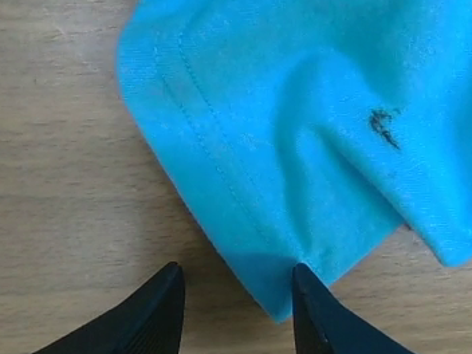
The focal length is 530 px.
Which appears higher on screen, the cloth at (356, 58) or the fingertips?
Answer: the cloth at (356, 58)
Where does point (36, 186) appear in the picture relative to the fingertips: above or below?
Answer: above
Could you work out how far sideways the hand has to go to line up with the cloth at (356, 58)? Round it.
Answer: right by 3 centimetres
